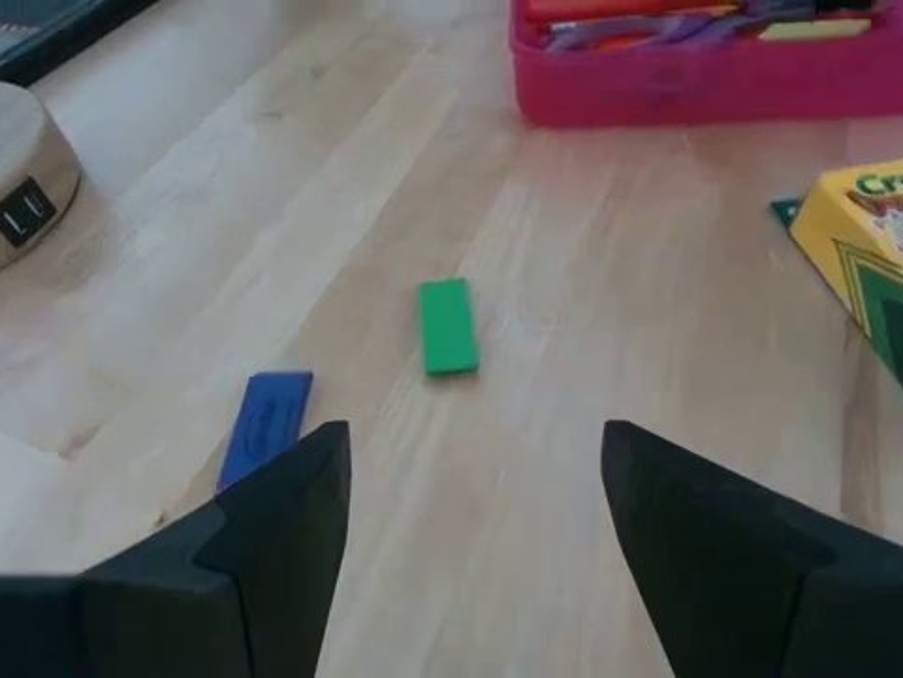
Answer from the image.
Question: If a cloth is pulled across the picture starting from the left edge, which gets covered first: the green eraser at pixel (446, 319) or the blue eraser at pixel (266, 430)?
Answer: The blue eraser

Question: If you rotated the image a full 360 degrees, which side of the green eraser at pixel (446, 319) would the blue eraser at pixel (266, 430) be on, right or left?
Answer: Left

